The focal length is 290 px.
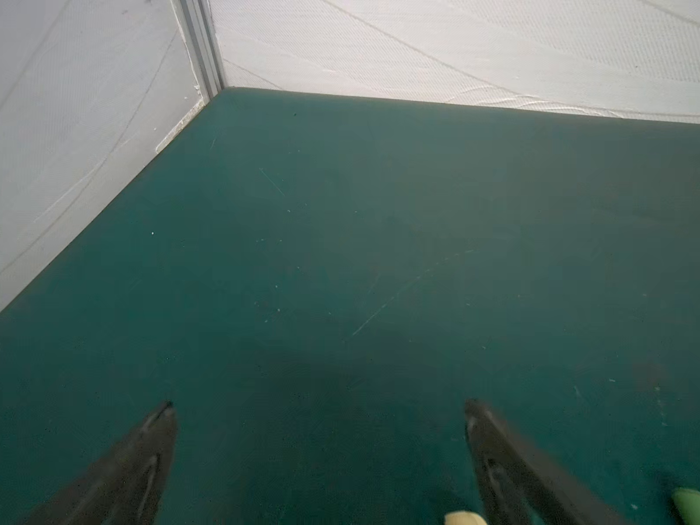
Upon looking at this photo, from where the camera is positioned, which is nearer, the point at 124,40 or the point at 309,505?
the point at 309,505

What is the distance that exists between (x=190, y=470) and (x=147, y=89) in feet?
1.224

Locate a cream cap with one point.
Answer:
[463, 517]

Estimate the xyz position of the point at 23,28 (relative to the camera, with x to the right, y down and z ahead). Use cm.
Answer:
(-25.7, -17.2, 19.8)

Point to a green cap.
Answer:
[698, 504]

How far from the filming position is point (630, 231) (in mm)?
251

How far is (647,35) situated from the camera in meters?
0.312

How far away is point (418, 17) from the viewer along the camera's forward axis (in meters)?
0.330

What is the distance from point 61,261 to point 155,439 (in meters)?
0.230

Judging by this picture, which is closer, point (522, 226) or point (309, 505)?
point (309, 505)

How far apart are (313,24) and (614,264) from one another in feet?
1.247

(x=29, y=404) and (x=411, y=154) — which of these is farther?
(x=411, y=154)

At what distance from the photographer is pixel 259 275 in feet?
0.702

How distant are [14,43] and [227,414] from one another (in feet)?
1.005

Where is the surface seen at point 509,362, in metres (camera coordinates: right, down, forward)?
(0.091, 0.054, 0.185)

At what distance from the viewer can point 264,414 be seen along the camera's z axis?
0.160 meters

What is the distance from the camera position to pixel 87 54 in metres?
0.247

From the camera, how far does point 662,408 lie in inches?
6.88

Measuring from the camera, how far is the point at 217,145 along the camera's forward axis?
1.039ft
